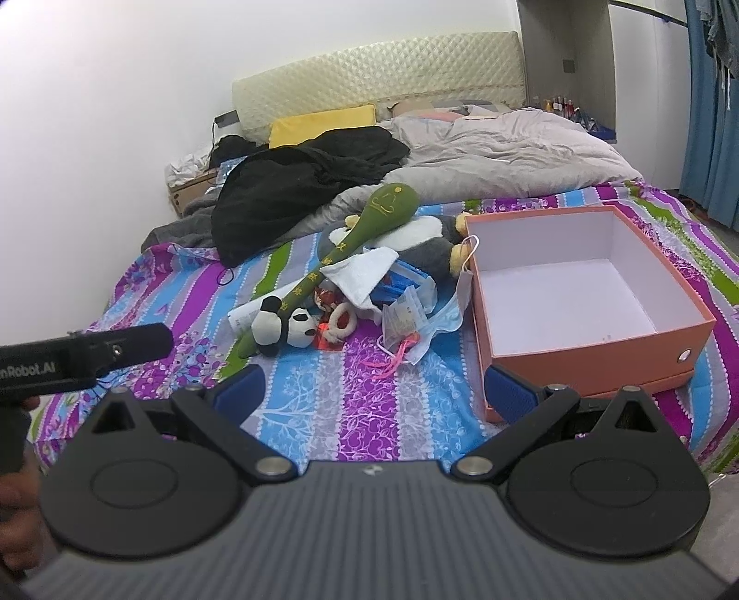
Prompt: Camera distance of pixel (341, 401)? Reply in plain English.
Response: Maybe 0.464 meters.

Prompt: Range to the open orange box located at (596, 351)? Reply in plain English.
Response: It's about 0.298 meters away.

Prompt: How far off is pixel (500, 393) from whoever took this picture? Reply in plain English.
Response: Around 0.106 meters.

